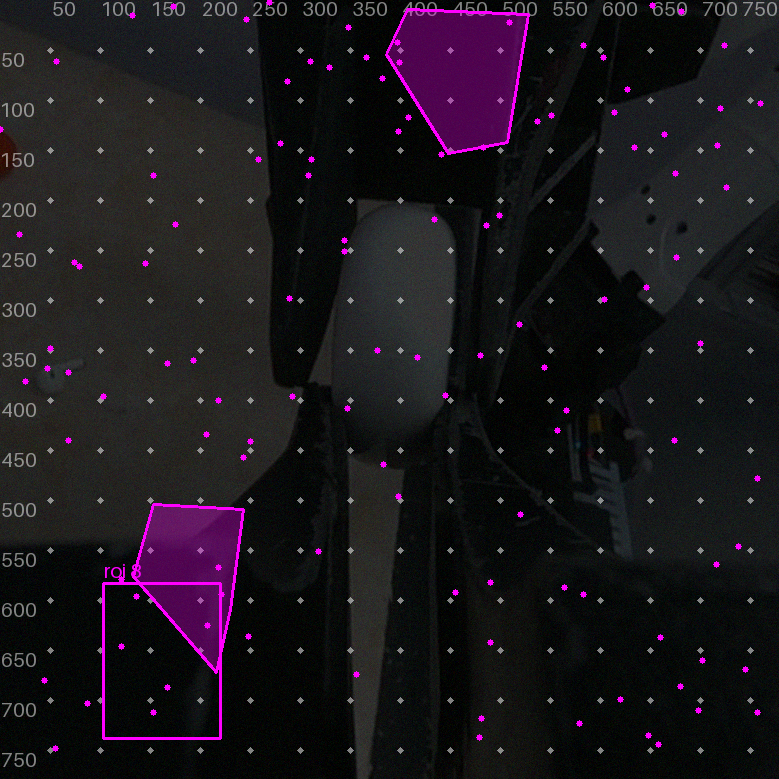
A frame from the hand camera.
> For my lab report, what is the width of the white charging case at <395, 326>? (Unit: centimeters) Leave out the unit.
1.9
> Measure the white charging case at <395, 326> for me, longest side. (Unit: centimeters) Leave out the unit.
4.5
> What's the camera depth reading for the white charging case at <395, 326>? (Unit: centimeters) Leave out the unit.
12.3
